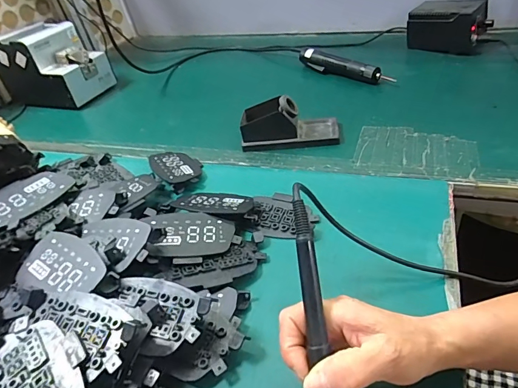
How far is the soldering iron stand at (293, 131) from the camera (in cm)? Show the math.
Edge pixels: (239, 127), (337, 120)
Actual span parallel to the image plane ~ 15.4 cm
Span in the image = sqrt((337 - 239)**2 + (127 - 120)**2) = 98 px
Focal length ~ 380 px
Distance = focal length * actual span / span in the image = 380 * 15.4 / 98 = 59.7 cm
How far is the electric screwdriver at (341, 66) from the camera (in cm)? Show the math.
Edge pixels: (299, 53), (395, 82)
Actual span parallel to the image plane ~ 20.6 cm
Span in the image = sqrt((395 - 299)**2 + (82 - 53)**2) = 100 px
Distance = focal length * actual span / span in the image = 380 * 20.6 / 100 = 78.3 cm
